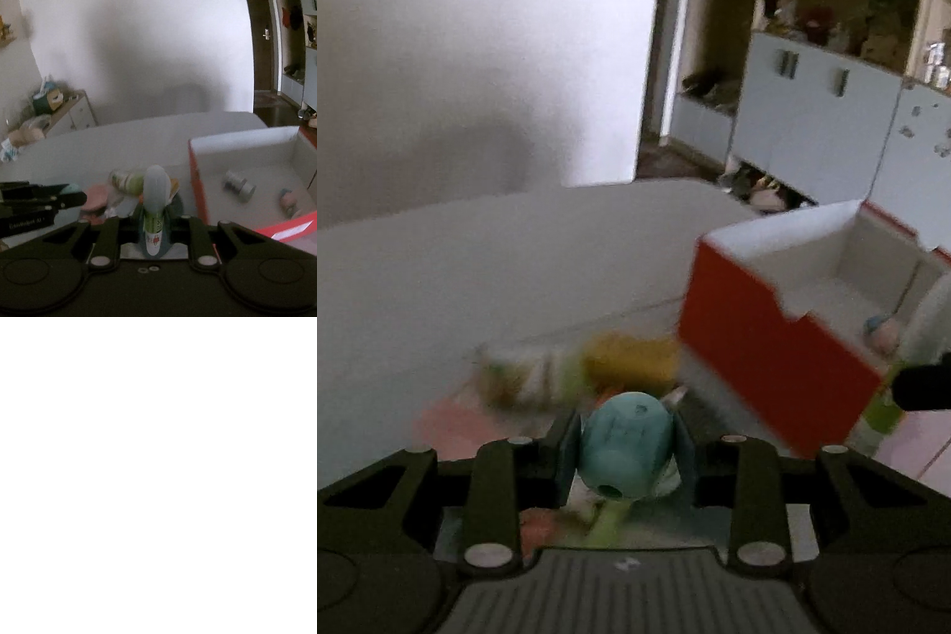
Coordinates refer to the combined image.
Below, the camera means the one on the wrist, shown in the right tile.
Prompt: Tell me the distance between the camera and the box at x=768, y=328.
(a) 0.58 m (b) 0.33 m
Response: (b)

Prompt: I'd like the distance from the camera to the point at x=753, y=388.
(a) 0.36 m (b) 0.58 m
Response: (a)

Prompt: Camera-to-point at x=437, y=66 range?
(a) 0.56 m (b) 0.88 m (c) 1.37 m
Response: (b)

